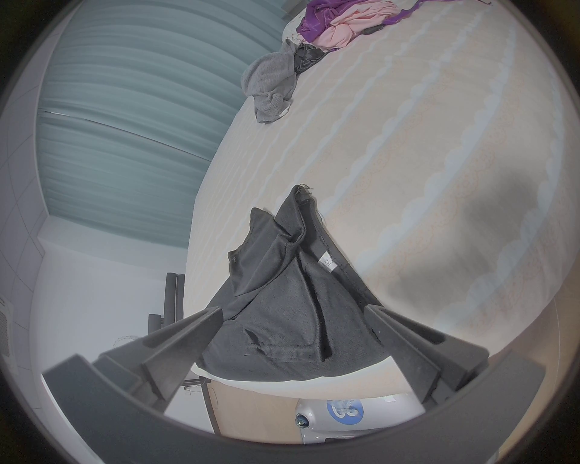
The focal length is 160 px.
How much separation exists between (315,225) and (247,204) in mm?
214

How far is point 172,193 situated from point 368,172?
210.7 centimetres

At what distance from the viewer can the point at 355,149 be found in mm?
157

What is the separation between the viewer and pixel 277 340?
165 millimetres

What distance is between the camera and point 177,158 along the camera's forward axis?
131.3 centimetres

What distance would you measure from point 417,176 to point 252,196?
11.51 inches

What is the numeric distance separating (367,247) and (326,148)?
0.468ft

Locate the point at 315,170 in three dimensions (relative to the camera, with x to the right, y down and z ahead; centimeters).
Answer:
(3.4, -8.2, 19.9)

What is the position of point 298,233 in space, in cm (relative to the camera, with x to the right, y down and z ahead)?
(1.0, 0.2, 18.0)

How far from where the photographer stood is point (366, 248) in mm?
129

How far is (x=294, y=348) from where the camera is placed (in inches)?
5.71

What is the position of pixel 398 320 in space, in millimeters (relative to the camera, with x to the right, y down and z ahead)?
(55, 45, 63)

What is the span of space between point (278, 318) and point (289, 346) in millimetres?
36

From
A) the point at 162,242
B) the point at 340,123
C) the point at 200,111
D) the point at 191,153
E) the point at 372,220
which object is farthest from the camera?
the point at 162,242

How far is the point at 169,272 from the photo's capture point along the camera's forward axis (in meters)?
1.97

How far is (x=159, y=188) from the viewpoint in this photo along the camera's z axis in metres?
1.46

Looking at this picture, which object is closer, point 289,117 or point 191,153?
point 289,117

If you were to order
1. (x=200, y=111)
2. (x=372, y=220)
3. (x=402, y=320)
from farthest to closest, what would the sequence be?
(x=200, y=111) → (x=372, y=220) → (x=402, y=320)

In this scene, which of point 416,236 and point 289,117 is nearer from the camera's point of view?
point 416,236

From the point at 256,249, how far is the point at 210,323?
6.76 inches

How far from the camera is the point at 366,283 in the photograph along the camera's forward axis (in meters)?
0.12

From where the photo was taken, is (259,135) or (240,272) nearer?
(240,272)

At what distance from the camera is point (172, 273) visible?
2.00m
